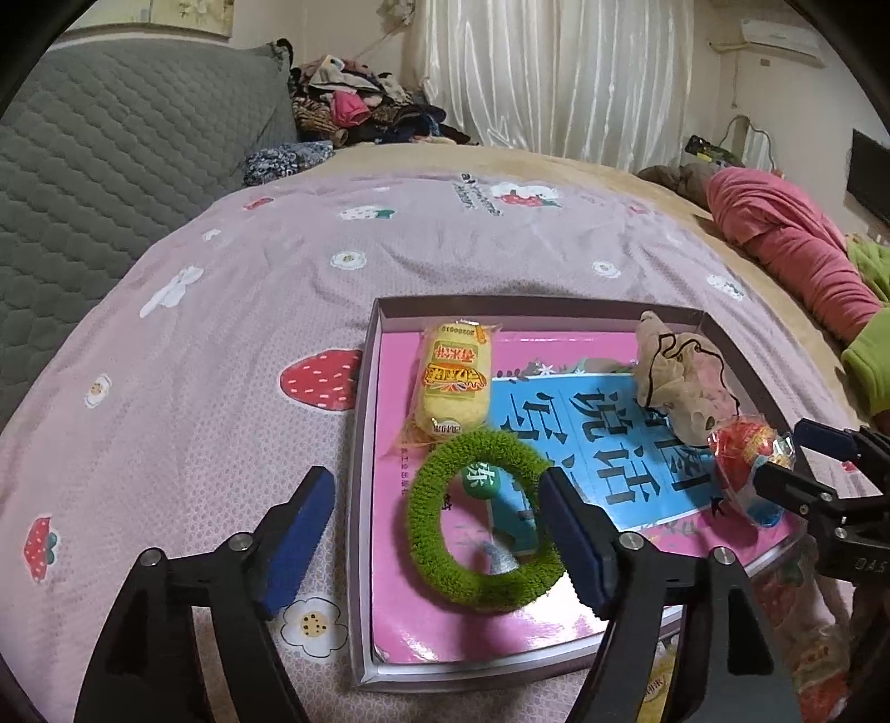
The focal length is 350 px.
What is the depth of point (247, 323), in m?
0.25
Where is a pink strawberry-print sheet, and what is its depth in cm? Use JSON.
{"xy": [223, 334], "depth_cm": 24.3}
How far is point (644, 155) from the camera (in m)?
1.96
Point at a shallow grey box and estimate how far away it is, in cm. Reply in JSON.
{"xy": [367, 390], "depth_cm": 18.5}
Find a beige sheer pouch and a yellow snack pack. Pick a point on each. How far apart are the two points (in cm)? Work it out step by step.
Beige sheer pouch: at (681, 384), depth: about 17.1 cm
Yellow snack pack: at (453, 387), depth: about 18.3 cm
Difference across the image: about 13.9 cm
Depth difference = 18.3 - 17.1 = 1.2 cm
Distance = sqrt(difference across the image^2 + depth difference^2) = sqrt(13.9^2 + 1.2^2) = 14.0 cm
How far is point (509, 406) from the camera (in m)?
0.21
